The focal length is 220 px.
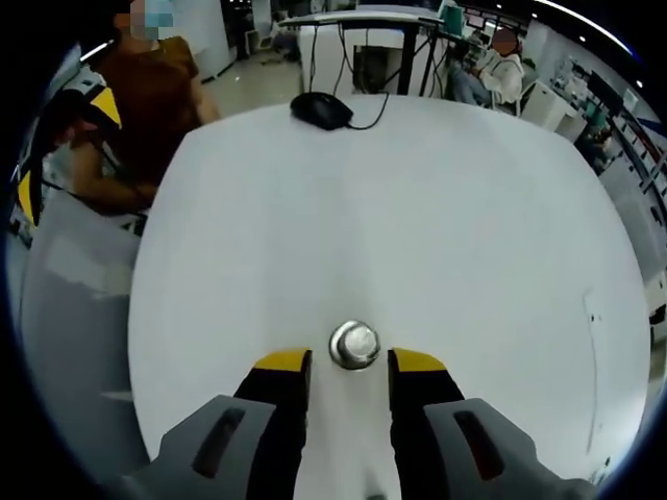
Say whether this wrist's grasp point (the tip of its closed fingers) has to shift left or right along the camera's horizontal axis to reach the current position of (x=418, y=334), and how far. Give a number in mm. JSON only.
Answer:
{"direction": "right", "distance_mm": 57}

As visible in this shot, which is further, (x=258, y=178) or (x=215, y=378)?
(x=258, y=178)

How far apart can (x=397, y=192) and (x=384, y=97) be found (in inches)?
10.09

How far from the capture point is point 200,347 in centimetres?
15.3

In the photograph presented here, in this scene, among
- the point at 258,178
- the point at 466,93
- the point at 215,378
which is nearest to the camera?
the point at 215,378

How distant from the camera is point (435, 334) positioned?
0.160 m

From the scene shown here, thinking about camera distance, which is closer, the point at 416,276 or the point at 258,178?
the point at 416,276

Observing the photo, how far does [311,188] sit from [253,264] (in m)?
0.100

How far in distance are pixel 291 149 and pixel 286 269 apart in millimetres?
167

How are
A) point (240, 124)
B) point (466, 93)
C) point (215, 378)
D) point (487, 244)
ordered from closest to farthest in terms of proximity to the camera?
point (215, 378)
point (487, 244)
point (240, 124)
point (466, 93)

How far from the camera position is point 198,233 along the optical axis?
205mm

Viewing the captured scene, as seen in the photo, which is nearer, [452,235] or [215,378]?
[215,378]

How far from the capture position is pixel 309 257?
19.1 cm

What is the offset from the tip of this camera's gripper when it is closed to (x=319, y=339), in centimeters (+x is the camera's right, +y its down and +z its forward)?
(-2.1, 0.4, 3.5)

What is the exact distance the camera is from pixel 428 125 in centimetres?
29.3

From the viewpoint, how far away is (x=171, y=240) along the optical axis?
0.203 metres

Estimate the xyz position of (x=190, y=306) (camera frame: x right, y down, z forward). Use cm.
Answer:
(-14.3, 5.0, 17.0)

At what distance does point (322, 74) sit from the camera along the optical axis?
139.9 cm

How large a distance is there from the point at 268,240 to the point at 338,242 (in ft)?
0.215

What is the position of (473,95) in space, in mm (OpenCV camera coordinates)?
(1083, -1300, 1221)

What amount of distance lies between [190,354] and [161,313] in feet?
0.196

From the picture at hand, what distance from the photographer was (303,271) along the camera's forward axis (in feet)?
0.610

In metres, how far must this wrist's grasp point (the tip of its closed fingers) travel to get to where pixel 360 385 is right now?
0.042

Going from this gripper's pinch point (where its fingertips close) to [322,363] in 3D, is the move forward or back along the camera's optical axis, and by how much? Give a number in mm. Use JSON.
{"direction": "forward", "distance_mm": 27}

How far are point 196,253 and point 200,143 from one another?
0.231 meters

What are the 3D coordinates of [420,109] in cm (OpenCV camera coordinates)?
(14.2, -25.8, 31.9)

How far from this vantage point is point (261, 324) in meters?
0.165
